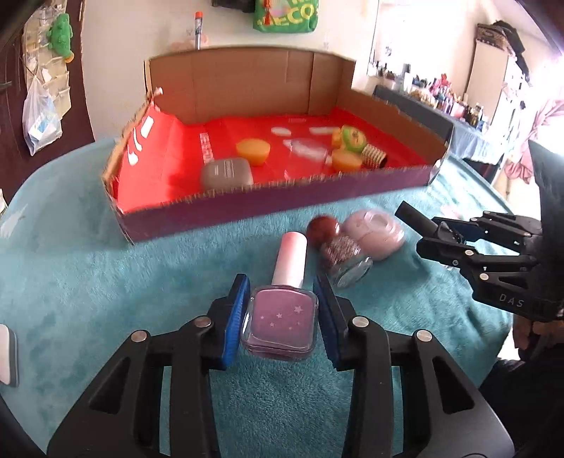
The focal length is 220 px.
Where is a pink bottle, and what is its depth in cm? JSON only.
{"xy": [281, 317], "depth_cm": 9.2}
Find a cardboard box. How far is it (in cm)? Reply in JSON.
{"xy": [206, 85], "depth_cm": 28.7}
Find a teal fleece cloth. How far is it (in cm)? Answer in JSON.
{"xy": [259, 401], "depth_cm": 8.5}
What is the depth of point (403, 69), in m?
1.092
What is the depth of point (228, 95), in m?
0.314
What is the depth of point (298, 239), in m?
0.133
